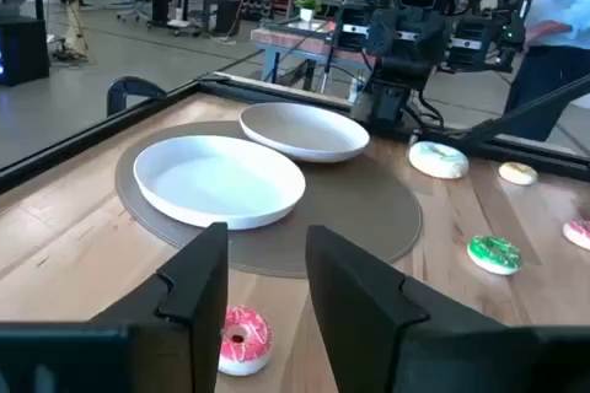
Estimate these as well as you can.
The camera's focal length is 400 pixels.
in gripper-cam coordinates, is the red donut near 242,334 an up move or a down move?
Answer:
down
how much to nudge the hand left or right for the red donut near 242,334
Give it in inches. Digits only. Use signs: + is right.
Answer:
-0.3
Moving forward 7 inches along where it's aimed, does the hand stay short of the red donut near 242,334? Reply YES or NO.
Answer:
NO
